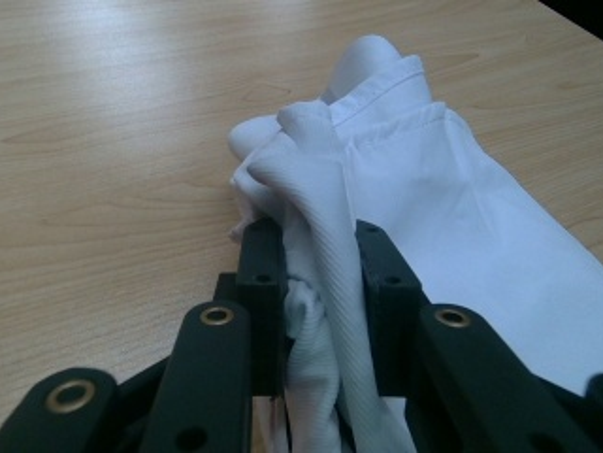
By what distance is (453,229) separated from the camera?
19.0 cm

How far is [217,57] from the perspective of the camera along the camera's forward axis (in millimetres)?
260

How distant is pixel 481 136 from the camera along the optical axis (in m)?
0.262

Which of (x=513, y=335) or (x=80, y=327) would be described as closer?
(x=80, y=327)

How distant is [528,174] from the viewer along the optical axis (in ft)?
0.811

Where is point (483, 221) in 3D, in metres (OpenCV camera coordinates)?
(0.085, -0.002, 0.197)

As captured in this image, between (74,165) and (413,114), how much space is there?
0.509 feet

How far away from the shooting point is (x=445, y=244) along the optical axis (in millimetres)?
187

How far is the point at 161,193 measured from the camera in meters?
0.186

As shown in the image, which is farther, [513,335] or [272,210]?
[513,335]

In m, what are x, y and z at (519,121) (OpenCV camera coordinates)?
(0.144, -0.069, 0.279)

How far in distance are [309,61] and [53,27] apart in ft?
0.543

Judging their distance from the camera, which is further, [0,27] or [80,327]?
[0,27]

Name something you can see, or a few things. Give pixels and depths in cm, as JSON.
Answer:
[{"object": "white cloth", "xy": [319, 234], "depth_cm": 8.8}]

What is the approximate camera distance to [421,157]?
17.7 cm

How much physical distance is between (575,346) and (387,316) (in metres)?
0.139

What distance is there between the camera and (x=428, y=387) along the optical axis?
6.9 cm
